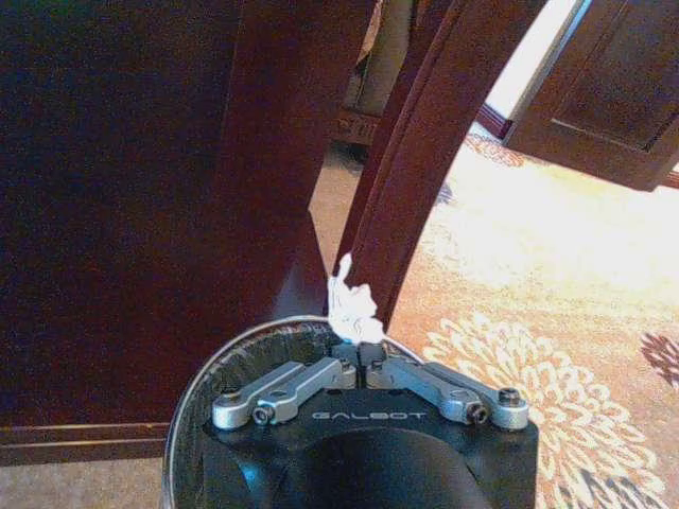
How far does the trash bin located at (213,375) lie from the point of view of this shot? Answer in cm. A rough figure will do.
Approx. 29 centimetres
Which is farther away in this picture, the spot at pixel (481,196) or the spot at pixel (187,263)?
The spot at pixel (481,196)
How much further from the camera does the spot at pixel (249,296) appear to be than the spot at pixel (76,374)? Answer in cm. A rough figure will do.
Approx. 16 centimetres
Kindly provide the distance between the spot at pixel (31,240) and the trash bin located at (213,375). Answer in cm. A rough figure will do.
Approx. 46 centimetres
I'd like to know the distance between the spot at pixel (481,196) and the spot at pixel (187,263). Answer in cm. A rough figure will do.
Approx. 101 centimetres
what depth is the spot at pixel (163,89) at
Answer in cm. A rough figure will do.
Approx. 60 centimetres
How much distance separates the camera from the spot at pixel (101,163)? Answer in cm. A rough figure will do.
Approx. 63 centimetres
